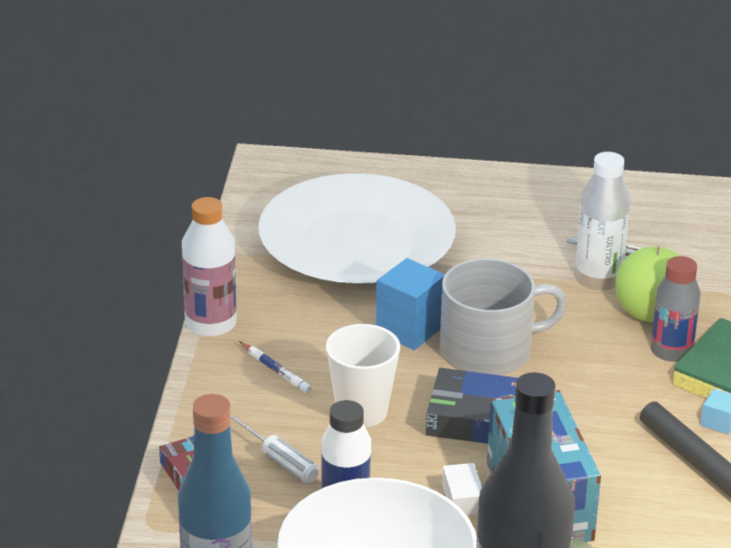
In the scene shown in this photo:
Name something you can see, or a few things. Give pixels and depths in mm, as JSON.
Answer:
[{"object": "plate", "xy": [355, 226], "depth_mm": 2363}, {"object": "pen", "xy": [278, 368], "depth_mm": 2149}]

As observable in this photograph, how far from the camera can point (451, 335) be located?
84.63 inches

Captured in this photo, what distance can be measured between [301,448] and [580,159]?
1.683m

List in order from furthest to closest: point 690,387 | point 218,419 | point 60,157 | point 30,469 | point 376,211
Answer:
1. point 60,157
2. point 30,469
3. point 376,211
4. point 690,387
5. point 218,419

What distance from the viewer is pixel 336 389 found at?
207.2cm

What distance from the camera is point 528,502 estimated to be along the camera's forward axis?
1.688m

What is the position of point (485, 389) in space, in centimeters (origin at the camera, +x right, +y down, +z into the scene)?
(11.5, 11.1, 209.4)

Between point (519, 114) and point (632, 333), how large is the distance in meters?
1.586

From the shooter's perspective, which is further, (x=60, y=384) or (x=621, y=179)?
(x=60, y=384)

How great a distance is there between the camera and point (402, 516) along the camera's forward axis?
193.6 centimetres

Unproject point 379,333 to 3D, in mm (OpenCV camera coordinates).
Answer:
(14, 57, 2089)

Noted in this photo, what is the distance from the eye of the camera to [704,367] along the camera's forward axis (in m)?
2.133

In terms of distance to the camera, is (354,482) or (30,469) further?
(30,469)

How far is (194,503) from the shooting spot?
1.773 meters

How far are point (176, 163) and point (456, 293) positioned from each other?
1.498 m

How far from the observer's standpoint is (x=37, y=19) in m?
4.022

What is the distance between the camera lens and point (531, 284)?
7.065 ft

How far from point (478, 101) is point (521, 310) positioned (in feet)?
5.611
